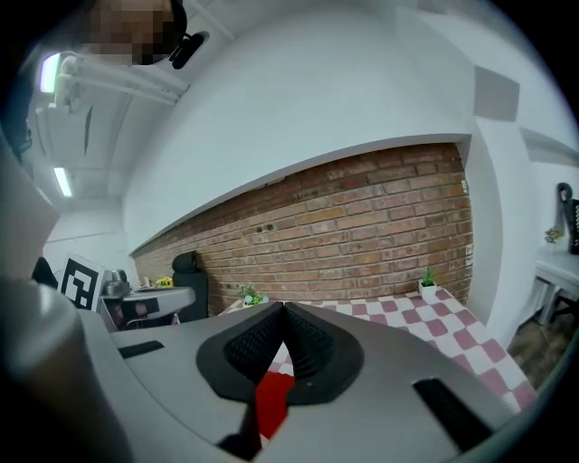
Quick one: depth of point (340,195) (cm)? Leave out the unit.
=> 59.1
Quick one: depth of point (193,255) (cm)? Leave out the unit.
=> 96.4
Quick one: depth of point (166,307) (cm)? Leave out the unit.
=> 13.2
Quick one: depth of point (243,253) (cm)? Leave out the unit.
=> 84.9
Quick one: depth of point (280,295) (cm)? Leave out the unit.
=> 78.3
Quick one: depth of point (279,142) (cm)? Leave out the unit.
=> 52.8
